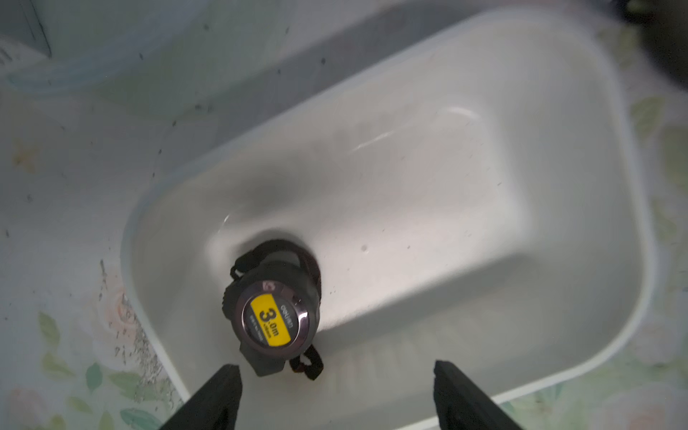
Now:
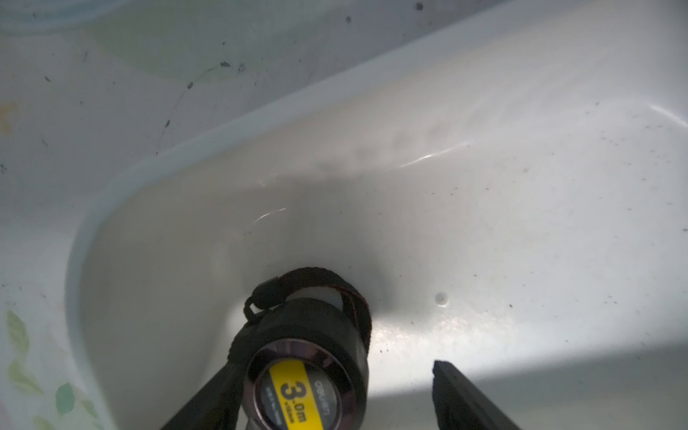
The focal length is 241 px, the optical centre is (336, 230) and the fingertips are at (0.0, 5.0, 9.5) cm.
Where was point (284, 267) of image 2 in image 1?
[255, 243]
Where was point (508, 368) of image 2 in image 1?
[414, 289]
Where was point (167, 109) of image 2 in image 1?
[158, 141]
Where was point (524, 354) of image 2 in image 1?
[422, 278]
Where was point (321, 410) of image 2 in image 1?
[287, 325]
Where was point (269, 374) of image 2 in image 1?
[250, 306]
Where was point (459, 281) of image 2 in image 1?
[374, 235]
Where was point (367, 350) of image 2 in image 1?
[319, 291]
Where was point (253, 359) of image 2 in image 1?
[239, 297]
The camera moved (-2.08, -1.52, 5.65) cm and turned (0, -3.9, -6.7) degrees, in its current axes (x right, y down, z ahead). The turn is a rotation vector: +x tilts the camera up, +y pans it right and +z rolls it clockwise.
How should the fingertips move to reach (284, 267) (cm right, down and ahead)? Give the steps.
Same point in image 1: (255, 243)
Lens distortion: small
Without the rotation = (255, 243) rotated by (0, 3.9, 6.7) degrees = (272, 234)
Parallax in y = 234 - 267 = -33 px
Pixels from centre = 234 - 230 = 4 px
Depth = (focal length * move down - pixels from centre * move ahead) / parallax = (241 * (-1.52) - 4 * 5.65) / (-33) = (-366.32 - 22.6) / (-33) = -388.92 / (-33) = 11.8 cm
Right of the camera = (x - centre x) * depth / focal length = (284 - 336) * 11.8 / 241 = -2.5 cm
Down from the camera = (y - centre y) * depth / focal length = (267 - 230) * 11.8 / 241 = 1.8 cm
From the fingertips = (right, down, depth) - fingertips = (-2.5, 1.8, 11.8) - (0.0, 5.0, 9.5) = (-2.5, -3.2, 2.3) cm
Would the fingertips close on that exact spot? no
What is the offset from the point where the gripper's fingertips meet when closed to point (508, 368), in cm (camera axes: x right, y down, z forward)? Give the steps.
Same point in image 1: (414, 289)
Lens distortion: small
Without the rotation = (414, 289) rotated by (0, 3.9, 6.7) degrees = (425, 300)
Parallax in x = 425 - 508 = -83 px
Pixels from centre = 425 - 336 = 89 px
Depth = (focal length * move right - pixels from centre * move ahead) / parallax = (241 * (-2.08) - 89 * 5.65) / (-83) = (-501.28 - 502.85) / (-83) = -1004.13 / (-83) = 12.1 cm
Right of the camera: about 8.7 cm
Down from the camera: about 6.5 cm
From the fingertips = (right, down, depth) - fingertips = (8.7, 6.5, 12.1) - (0.0, 5.0, 9.5) = (8.7, 1.5, 2.6) cm
Would the fingertips close on that exact spot? no
